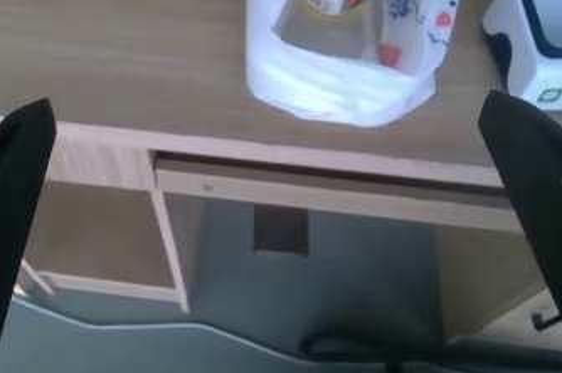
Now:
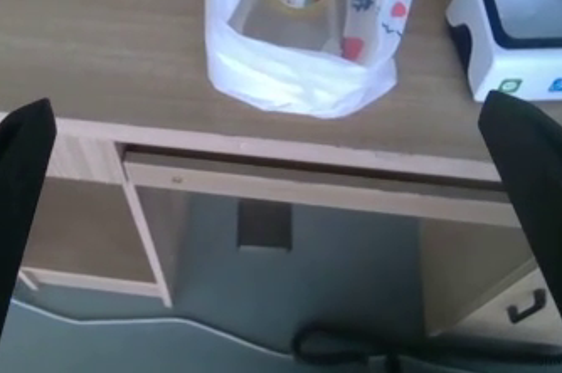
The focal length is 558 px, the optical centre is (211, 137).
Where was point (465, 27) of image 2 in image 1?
[504, 36]
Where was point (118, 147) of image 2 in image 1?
[151, 154]
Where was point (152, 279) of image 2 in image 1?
[171, 284]
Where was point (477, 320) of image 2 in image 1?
[499, 327]
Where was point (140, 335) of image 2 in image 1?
[157, 340]
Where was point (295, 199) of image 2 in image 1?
[326, 207]
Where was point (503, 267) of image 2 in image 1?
[528, 276]
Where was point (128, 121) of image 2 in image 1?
[163, 129]
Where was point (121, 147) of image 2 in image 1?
[154, 154]
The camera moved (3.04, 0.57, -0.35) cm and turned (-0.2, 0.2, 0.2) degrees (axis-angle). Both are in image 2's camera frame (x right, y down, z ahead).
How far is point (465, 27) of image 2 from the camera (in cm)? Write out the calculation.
Same point in image 1: (504, 36)
Lens distortion: small
Corrected for the turn = (504, 36) rotated by (0.2, -0.2, -0.2) degrees = (501, 33)
Parallax in x = 501 - 465 = 36 px
Pixels from centre = 501 - 211 = 290 px
Depth = (focal length * move right - pixels from centre * move ahead) / parallax = (558 * 3.04 - 290 * (-0.35)) / 36 = (1696.32 - (-101.5)) / 36 = 1797.82 / 36 = 49.9 cm
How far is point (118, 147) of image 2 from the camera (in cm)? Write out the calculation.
Same point in image 1: (151, 154)
Lens distortion: small
Corrected for the turn = (151, 154) rotated by (0.2, -0.2, -0.2) degrees = (149, 152)
Parallax in x = 149 - 118 = 31 px
Pixels from centre = 149 - 211 = -62 px
Depth = (focal length * move right - pixels from centre * move ahead) / parallax = (558 * 3.04 - (-62) * (-0.35)) / 31 = (1696.32 - 21.7) / 31 = 1674.62 / 31 = 54.0 cm
